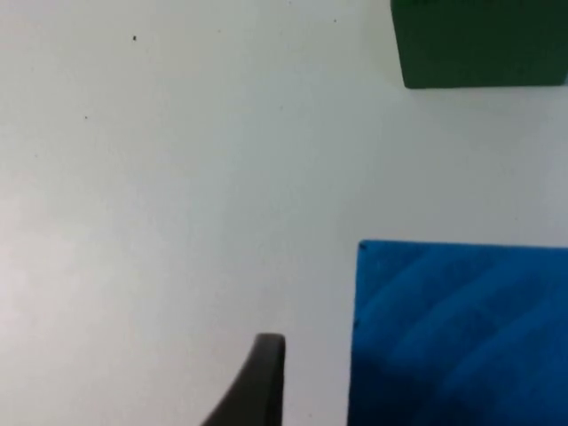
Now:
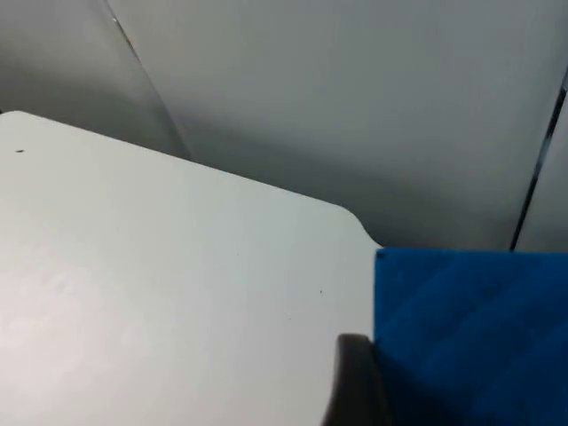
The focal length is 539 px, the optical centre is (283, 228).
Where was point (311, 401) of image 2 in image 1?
[178, 262]
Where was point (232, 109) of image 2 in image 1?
out of view
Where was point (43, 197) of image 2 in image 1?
out of view
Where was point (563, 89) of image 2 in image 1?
out of view
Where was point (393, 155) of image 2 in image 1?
out of view
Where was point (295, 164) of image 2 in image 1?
out of view
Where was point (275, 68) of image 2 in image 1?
out of view
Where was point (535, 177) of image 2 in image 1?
out of view
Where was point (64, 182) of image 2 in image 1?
out of view
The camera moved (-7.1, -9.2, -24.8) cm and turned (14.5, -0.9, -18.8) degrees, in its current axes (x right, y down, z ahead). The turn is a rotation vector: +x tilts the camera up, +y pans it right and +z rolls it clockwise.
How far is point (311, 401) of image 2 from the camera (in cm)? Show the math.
In image 1: (178, 262)
Lens distortion: small
Corrected for the turn = (178, 262) rotated by (-14.5, 0.9, 18.8) degrees = (154, 365)
Disparity in x = 154 − 311 = -157 px
Pixels from centre = 154 − 283 = -129 px
Depth = (focal length × move right − pixels from centre × move ahead) / disparity = (539 × (-7.1) − (-129) × (-24.8)) / (-157) = (-3826.9 − 3199.2) / (-157) = -7026.1 / (-157) = 44.8 cm
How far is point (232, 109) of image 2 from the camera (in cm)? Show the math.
In image 1: out of view, so can't triangulate
Estimated depth ≈ 58.1 cm
